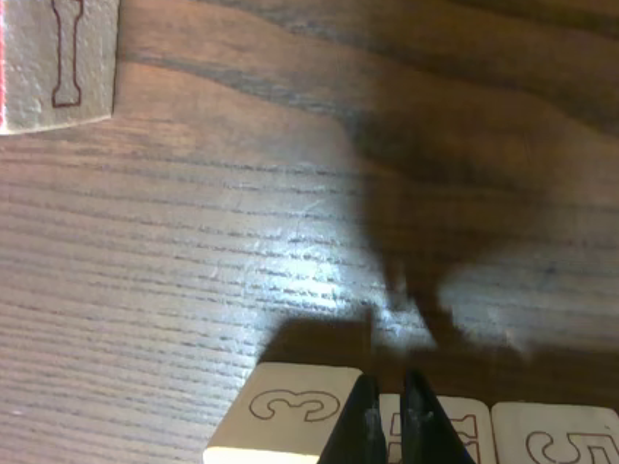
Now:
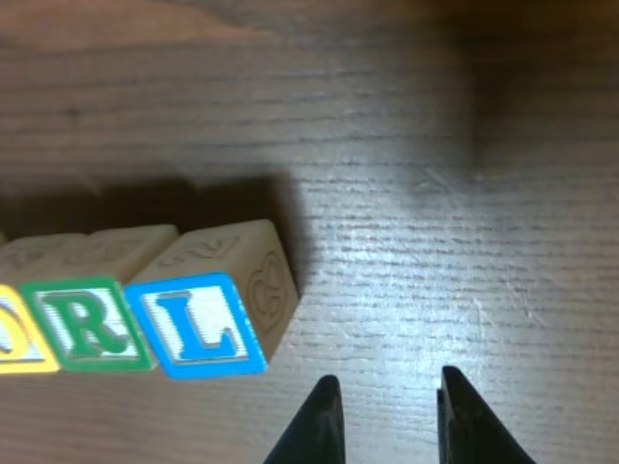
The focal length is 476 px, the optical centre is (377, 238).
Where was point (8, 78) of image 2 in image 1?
[481, 220]
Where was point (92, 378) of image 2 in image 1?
out of view
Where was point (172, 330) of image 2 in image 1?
out of view
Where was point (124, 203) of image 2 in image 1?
[557, 376]
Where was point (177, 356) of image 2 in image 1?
out of view
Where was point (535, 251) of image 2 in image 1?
out of view
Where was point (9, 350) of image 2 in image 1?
out of view
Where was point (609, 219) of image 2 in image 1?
out of view
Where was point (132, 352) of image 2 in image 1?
out of view
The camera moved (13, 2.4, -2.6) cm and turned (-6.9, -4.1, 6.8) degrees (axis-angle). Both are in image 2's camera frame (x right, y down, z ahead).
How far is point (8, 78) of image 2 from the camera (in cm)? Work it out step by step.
Same point in image 1: (481, 220)
Lens distortion: too large to triangulate
Depth by eye ≈ 12.8 cm
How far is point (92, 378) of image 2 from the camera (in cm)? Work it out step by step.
Same point in image 1: out of view, so can't triangulate
Depth by eye ≈ 17.7 cm
